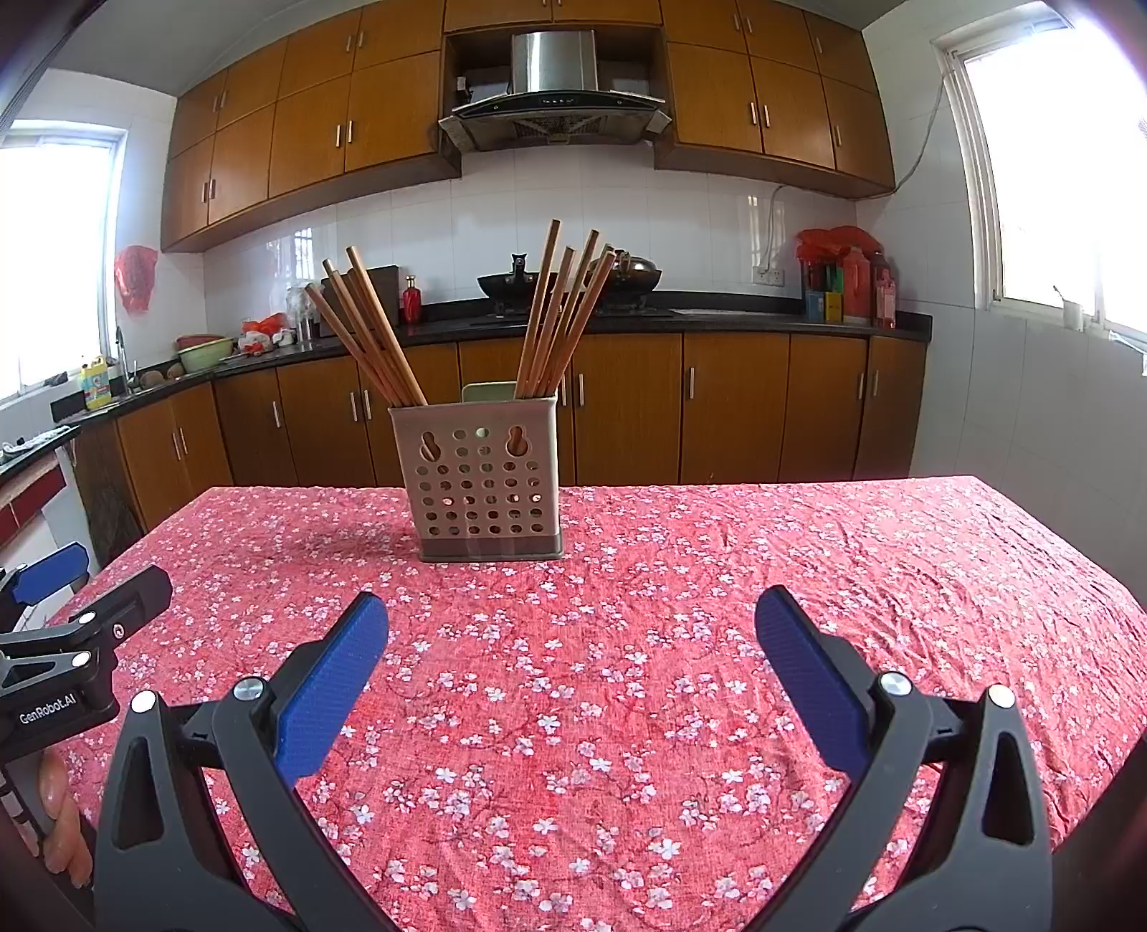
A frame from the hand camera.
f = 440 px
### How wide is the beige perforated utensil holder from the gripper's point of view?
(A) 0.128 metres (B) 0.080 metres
A

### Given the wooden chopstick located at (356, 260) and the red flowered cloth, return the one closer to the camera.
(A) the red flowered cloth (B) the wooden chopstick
A

